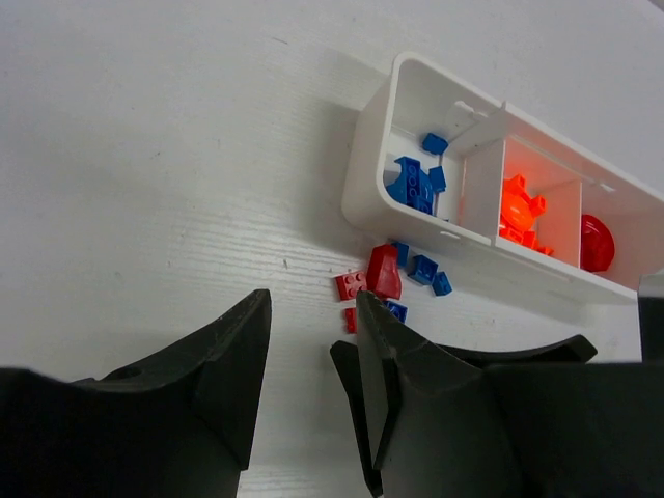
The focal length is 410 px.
To align with the gripper, the red lego at pixel 384,280 must be shifted in the image frame to the left.
For the small blue square brick at pixel 425,269 to line up with the gripper, a person would need to move it in this view to the left.
